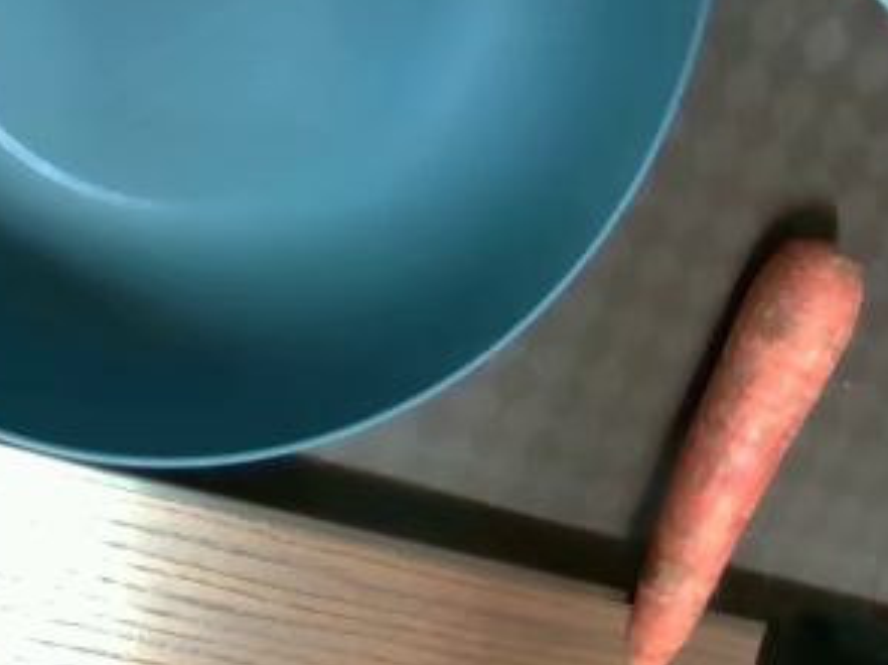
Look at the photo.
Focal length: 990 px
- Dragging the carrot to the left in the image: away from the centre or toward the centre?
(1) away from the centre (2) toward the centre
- (2)
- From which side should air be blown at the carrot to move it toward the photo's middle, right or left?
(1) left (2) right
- (2)
